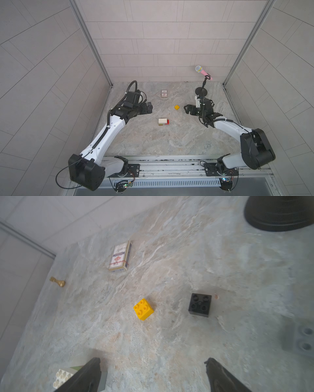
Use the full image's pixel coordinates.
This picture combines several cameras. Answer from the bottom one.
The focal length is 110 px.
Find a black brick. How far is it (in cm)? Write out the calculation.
Location: (200, 305)
Edges: (198, 315), (201, 294)
Size in pixels = sqrt((201 - 198)**2 + (315 - 294)**2) = 21 px
True size ~ 3.5 cm
Distance = focal length * true size / size in pixels = 110 * 3.5 / 21 = 18.3 cm
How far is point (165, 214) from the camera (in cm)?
33.5
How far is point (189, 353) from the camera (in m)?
0.19
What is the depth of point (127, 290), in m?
0.30
